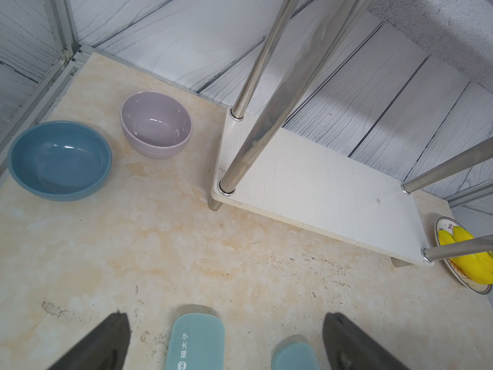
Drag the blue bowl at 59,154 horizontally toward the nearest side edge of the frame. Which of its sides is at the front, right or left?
left

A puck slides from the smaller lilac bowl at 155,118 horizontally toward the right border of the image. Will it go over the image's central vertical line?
yes

